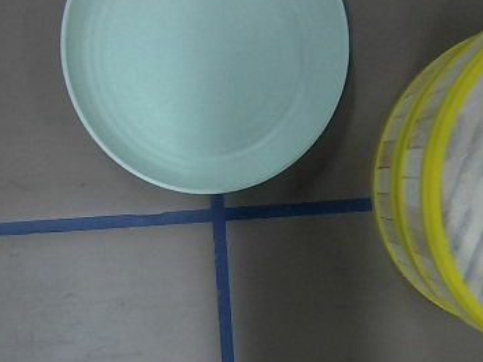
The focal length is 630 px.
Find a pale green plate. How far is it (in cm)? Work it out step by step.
Position in the image: (205, 48)
Opposite edges: (63, 66), (346, 66)
Span in pixels = 346 - 63 = 283 px
Actual span ≈ 19.7 cm
Distance from the camera = focal length × actual span / span in pixels = 630 × 19.7 / 283 = 43.9 cm
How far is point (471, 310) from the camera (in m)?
0.364
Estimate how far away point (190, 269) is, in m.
0.487
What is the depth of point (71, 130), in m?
0.471
